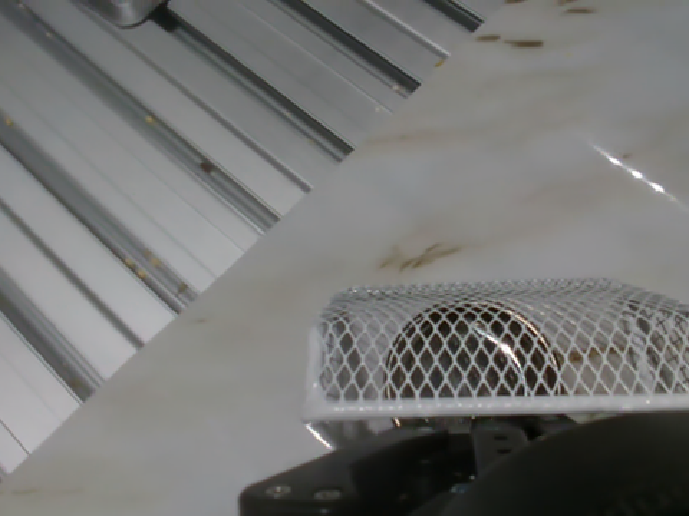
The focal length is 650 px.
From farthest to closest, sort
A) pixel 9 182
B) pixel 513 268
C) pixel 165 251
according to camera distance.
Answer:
pixel 9 182, pixel 165 251, pixel 513 268

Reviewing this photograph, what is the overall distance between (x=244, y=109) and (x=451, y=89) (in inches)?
3.64

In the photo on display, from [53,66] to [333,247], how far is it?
16.5 centimetres

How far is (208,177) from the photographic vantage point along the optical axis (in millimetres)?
281

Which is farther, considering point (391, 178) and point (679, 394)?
point (391, 178)

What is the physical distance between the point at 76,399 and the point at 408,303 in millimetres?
127

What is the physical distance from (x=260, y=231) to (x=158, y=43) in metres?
0.114

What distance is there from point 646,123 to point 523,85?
0.179 ft

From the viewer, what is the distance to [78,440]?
23.7 cm

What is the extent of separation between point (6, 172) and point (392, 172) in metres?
0.167

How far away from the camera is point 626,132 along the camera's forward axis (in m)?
0.268

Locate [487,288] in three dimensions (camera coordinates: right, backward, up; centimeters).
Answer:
(5.4, -24.0, -1.2)

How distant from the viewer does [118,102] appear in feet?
0.990

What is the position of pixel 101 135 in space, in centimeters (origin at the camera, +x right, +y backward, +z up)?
(-10.7, -29.5, 5.4)

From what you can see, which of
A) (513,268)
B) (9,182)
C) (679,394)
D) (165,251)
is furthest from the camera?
(9,182)

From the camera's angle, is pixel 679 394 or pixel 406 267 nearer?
pixel 679 394

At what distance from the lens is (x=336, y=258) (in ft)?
0.844

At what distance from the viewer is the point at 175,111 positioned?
0.974 feet

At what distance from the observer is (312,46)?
30.5cm

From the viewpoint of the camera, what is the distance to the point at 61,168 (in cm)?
29.0

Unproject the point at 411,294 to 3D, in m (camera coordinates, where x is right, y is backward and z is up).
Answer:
(0.025, -0.238, -0.014)

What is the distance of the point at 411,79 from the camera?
0.292m

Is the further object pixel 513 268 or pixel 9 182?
pixel 9 182
